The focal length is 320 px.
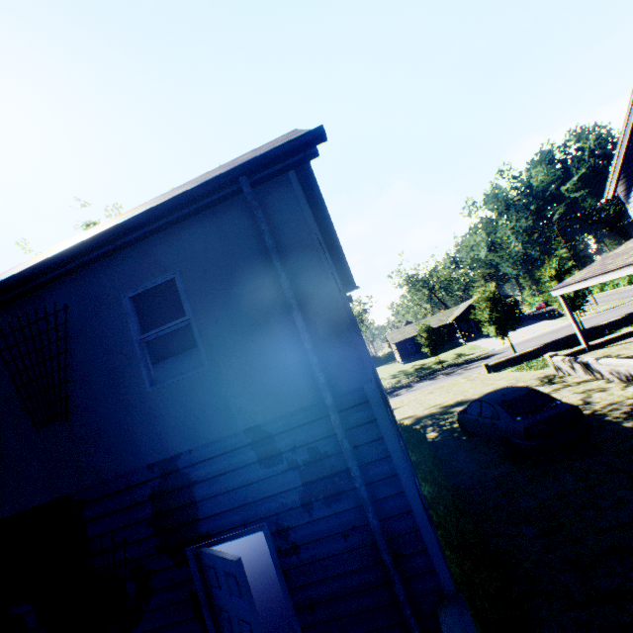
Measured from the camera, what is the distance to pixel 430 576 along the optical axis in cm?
383

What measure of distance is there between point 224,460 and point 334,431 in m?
1.62

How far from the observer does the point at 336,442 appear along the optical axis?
4.18 m

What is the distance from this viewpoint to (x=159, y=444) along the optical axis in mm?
4602

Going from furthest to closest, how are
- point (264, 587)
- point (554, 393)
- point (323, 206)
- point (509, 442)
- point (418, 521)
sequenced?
point (554, 393) > point (323, 206) > point (509, 442) > point (264, 587) > point (418, 521)

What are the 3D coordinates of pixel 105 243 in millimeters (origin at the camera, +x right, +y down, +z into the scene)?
(-3138, -1080, 4703)

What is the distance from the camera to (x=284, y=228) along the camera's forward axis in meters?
4.61

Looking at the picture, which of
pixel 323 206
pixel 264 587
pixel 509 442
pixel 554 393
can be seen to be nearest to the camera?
pixel 264 587

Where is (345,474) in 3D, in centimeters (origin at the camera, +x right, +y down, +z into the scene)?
(38, 205, 412)

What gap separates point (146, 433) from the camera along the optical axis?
4.65 meters

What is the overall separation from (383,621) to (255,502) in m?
2.08

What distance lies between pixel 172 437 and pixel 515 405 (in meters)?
9.16

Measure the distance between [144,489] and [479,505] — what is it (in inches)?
291

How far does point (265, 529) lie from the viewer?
4203 millimetres

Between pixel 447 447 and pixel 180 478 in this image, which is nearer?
pixel 180 478

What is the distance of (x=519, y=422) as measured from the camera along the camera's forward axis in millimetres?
8570

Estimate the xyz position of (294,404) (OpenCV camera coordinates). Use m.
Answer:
(-0.30, 1.20, 4.32)

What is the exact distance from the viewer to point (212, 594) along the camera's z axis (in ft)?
13.9

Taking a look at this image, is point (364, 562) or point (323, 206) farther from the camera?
point (323, 206)

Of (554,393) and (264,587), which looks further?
(554,393)

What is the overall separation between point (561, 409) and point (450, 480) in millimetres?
3491

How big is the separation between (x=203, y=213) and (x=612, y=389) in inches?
578

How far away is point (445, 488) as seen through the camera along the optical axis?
787cm
